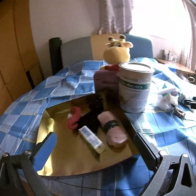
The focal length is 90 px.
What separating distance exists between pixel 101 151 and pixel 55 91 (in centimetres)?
48.3

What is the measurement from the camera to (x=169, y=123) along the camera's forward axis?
261 mm

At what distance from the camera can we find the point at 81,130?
0.231 meters

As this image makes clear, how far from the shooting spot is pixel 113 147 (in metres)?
0.232

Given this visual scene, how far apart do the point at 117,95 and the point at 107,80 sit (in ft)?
0.263

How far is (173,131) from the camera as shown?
0.744 ft

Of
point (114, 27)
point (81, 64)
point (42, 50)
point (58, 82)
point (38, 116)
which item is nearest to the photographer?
point (38, 116)

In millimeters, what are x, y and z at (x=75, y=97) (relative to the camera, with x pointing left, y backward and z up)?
(113, -459, 4)

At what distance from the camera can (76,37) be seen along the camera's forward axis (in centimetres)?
104.8

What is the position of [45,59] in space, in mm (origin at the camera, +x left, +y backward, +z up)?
(809, -1193, 616)

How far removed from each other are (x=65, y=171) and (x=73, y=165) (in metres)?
0.029

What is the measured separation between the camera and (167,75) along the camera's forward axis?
542mm

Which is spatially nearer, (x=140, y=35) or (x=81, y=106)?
(x=81, y=106)

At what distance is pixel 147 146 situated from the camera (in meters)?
0.073

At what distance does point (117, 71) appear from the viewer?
0.374 meters

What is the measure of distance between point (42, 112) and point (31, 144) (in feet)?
0.614

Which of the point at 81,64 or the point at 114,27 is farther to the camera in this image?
the point at 114,27
